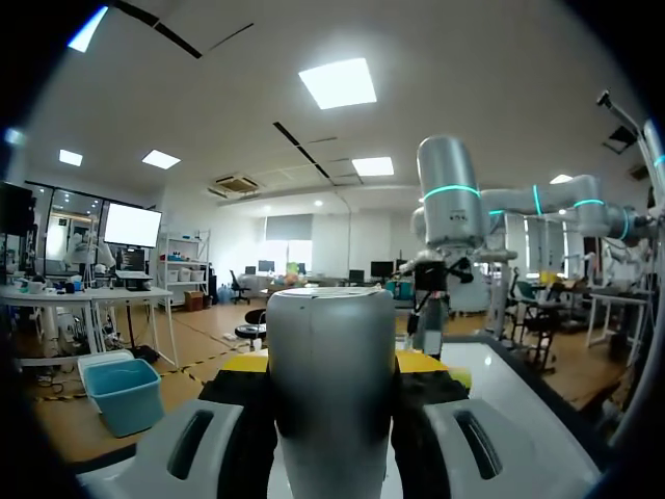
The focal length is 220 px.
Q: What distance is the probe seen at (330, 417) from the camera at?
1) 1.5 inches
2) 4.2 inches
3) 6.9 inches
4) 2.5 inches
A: 4
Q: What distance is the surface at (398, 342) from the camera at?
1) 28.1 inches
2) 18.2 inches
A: 1
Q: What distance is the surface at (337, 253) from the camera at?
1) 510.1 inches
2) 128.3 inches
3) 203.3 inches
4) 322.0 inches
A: 3
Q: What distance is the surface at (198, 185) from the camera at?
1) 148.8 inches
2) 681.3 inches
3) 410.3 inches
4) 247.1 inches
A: 1
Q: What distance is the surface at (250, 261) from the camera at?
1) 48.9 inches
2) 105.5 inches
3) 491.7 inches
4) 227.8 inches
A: 4
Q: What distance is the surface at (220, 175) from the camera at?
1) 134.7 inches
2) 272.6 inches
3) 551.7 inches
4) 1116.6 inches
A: 1
